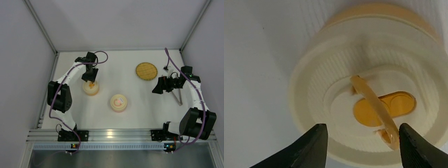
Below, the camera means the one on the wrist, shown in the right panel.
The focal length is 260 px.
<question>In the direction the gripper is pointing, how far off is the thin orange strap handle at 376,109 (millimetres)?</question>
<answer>12 mm</answer>
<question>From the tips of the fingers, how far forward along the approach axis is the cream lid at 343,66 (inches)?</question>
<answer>1.4 in</answer>
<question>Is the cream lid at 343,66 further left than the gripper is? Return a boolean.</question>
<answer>true</answer>
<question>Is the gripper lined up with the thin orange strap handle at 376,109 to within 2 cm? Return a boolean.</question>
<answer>true</answer>
